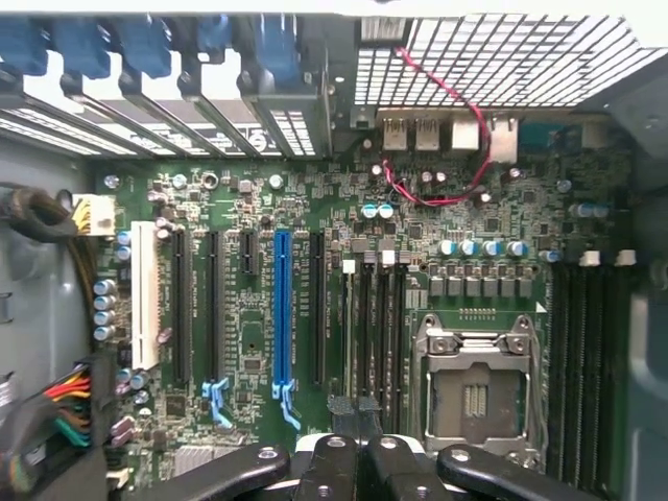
Which object has the greater depth, point (x=26, y=436) or point (x=658, y=161)? Tell me briefly. Point (x=658, y=161) is more distant.
Which object has the greater depth, point (x=615, y=101) or point (x=545, y=262)? Tell me briefly. Point (x=545, y=262) is more distant.
Which object has the greater depth, point (x=600, y=336) or point (x=28, y=467)? Tell me briefly. Point (x=600, y=336) is more distant.
How far does point (x=635, y=56) lie from the point of view of this shot? Tell me briefly. Roughly 15.1 cm from the viewpoint.
